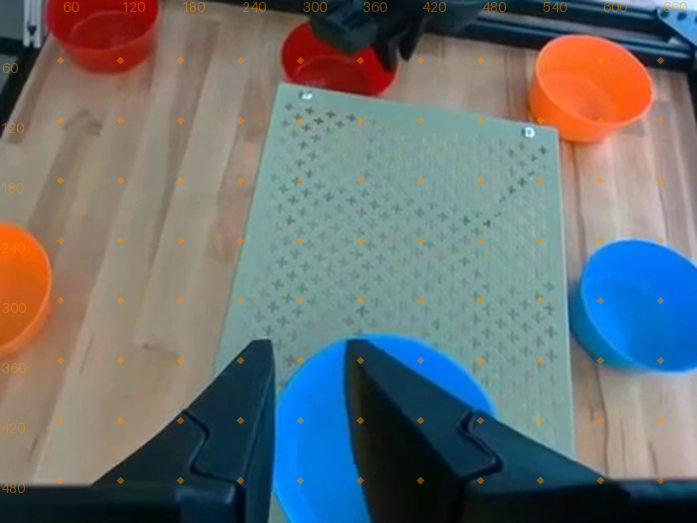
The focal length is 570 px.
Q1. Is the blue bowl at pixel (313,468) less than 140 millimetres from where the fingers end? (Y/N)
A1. N

